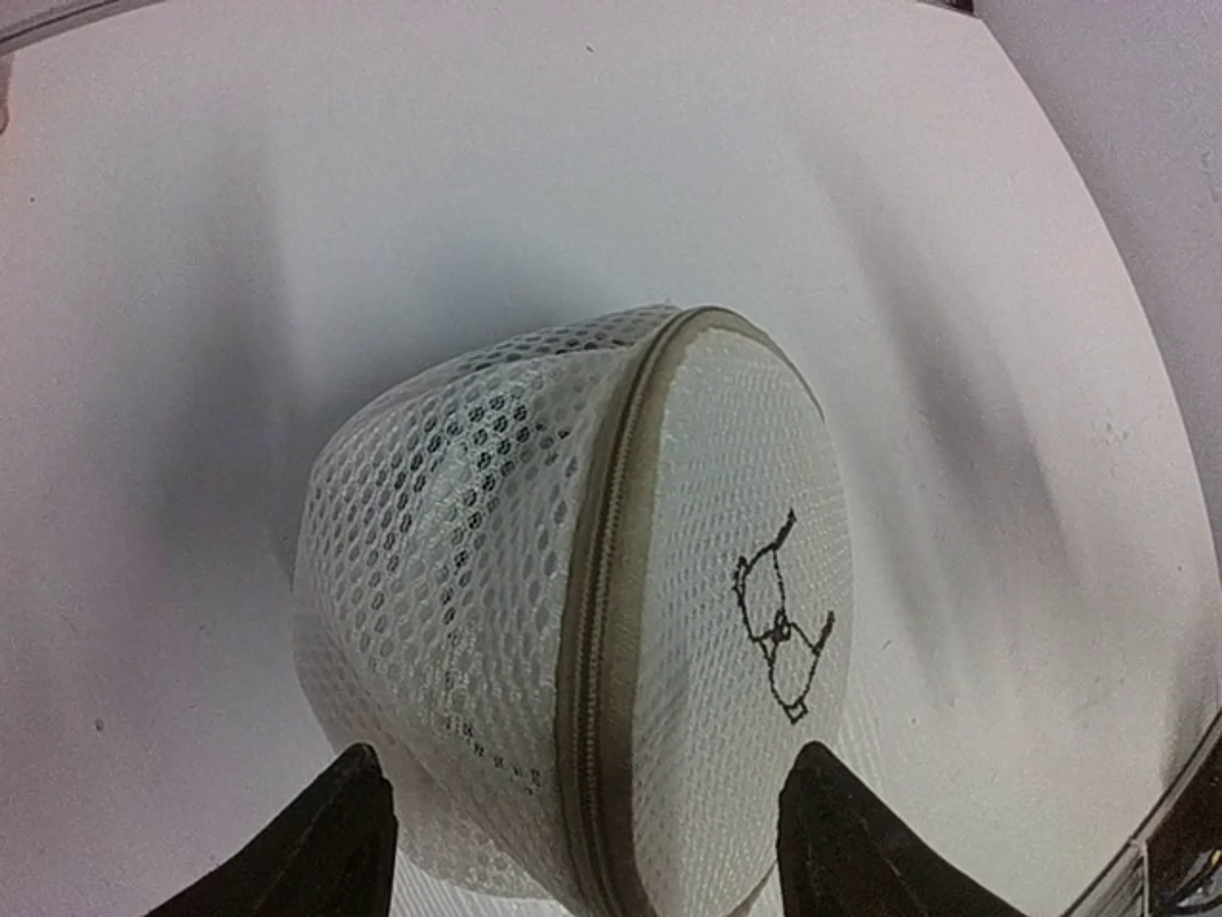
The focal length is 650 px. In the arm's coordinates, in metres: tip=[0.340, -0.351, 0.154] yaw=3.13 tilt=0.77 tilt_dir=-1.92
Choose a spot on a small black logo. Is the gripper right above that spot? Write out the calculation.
Small black logo: at (791, 658)
Spot straight below the gripper: (587, 783)
Gap right in the image: about 0.071 m
Gap up in the image: about 0.015 m
Image right, in the arm's axes = (cos(yaw), sin(yaw)) = (cos(3.13), sin(3.13)) = (-1.000, 0.012)
Image up, in the arm's axes = (-sin(yaw), cos(yaw)) = (-0.012, -1.000)
Move = gap right * image right + gap up * image up = 0.071 * (-1.000, 0.012) + 0.015 * (-0.012, -1.000) = (-0.071, -0.014) m
New position = tip + move = (0.340, -0.351) + (-0.071, -0.014) = (0.269, -0.365) m
Length of the move = sqrt((-0.071)^2 + (-0.014)^2) = 0.072 m
Lined up (within 0.02 m)? 0.072 >= 0.02, so no
